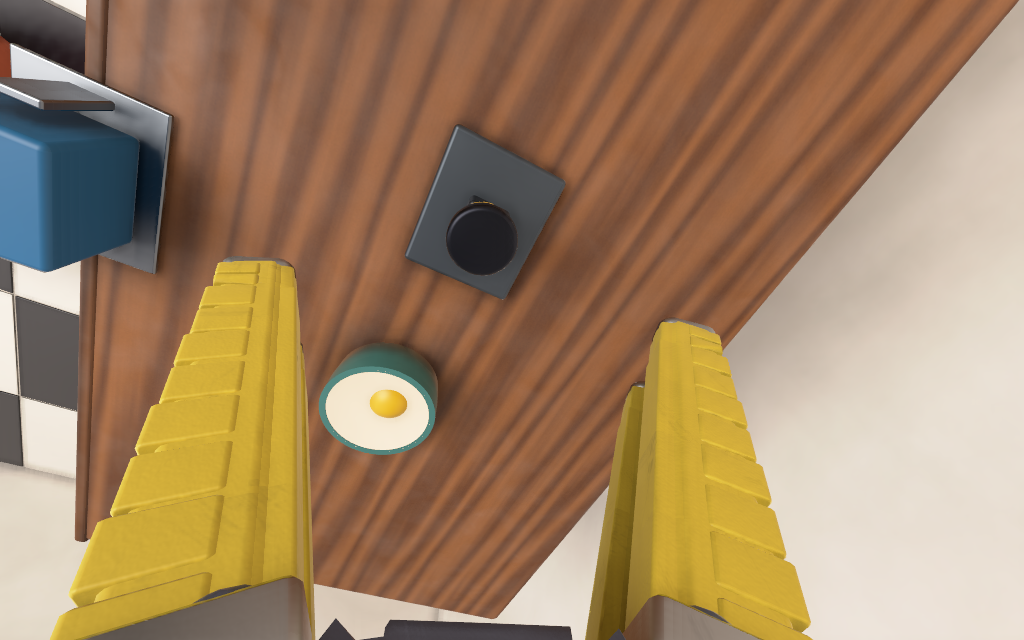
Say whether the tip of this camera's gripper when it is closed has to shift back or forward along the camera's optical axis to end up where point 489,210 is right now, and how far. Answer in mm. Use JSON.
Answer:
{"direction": "forward", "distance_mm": 126}

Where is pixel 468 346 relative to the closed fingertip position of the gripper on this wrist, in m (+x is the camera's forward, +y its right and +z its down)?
(0.261, -0.033, 0.020)

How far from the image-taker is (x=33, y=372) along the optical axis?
1.256 m

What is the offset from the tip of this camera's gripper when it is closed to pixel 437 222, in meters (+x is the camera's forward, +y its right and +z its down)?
(0.189, -0.051, -0.090)

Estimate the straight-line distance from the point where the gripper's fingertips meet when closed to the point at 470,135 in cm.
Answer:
22.0

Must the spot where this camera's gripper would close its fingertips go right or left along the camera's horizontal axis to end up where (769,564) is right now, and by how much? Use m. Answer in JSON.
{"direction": "right", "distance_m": 0.054}

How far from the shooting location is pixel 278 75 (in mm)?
290

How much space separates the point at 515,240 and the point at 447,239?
48 mm

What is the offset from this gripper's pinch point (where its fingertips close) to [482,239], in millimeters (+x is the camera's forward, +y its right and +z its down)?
(134, -9, -65)

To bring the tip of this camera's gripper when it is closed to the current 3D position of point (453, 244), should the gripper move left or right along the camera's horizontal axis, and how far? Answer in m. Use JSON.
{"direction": "left", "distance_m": 0.030}

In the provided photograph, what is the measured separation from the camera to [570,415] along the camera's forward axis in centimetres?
45.8

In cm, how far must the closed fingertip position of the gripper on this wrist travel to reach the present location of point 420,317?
25.5

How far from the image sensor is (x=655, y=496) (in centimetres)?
7.5

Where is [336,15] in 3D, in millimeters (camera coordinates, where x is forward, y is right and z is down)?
(276, -123, -213)

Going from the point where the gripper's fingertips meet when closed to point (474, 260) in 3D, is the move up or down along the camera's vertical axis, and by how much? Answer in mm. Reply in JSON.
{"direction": "up", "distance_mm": 51}

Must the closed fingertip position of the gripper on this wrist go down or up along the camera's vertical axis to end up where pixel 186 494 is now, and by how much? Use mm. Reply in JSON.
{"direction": "down", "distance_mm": 18}

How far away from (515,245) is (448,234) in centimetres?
4.8

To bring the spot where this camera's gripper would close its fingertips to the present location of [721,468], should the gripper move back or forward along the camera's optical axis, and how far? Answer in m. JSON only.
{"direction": "back", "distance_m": 0.064}

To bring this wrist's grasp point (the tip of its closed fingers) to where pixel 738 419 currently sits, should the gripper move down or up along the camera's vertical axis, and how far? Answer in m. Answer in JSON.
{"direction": "down", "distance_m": 0.017}

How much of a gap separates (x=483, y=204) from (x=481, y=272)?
0.049 metres
